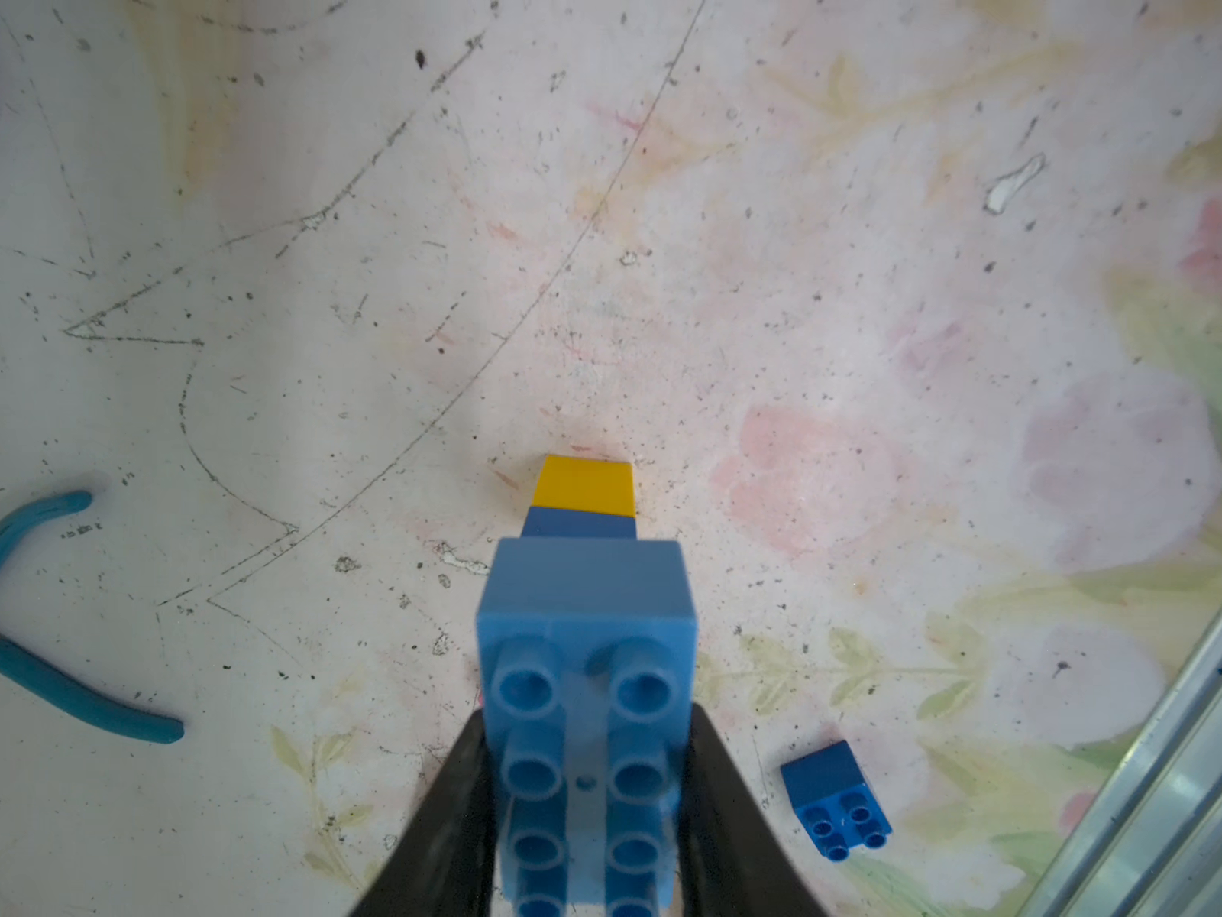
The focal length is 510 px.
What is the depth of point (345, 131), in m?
0.157
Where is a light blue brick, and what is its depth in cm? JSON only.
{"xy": [585, 628], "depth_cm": 7.4}
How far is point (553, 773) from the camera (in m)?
0.079
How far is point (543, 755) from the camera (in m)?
0.075
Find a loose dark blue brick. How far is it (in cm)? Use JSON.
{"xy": [836, 797], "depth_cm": 21.1}
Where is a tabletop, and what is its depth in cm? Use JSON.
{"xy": [814, 316], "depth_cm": 16.8}
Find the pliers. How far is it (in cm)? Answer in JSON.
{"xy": [21, 666], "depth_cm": 22.6}
